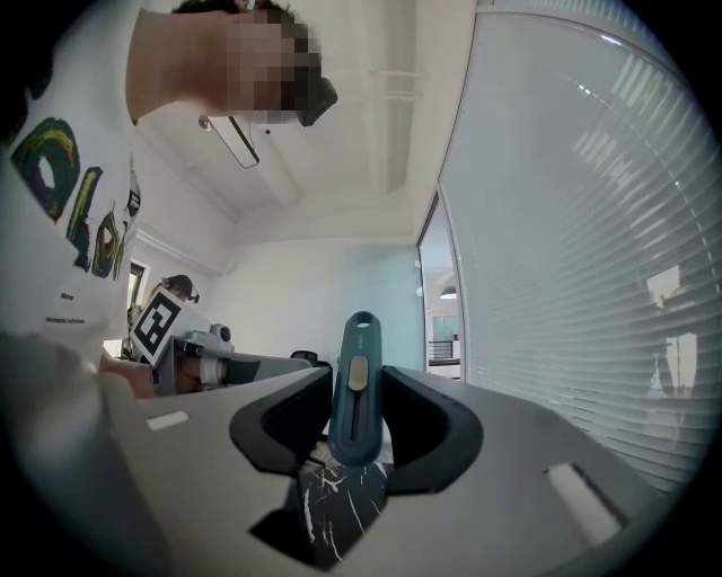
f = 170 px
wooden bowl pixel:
not found
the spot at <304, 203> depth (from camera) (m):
2.5
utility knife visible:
yes
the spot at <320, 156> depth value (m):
2.0
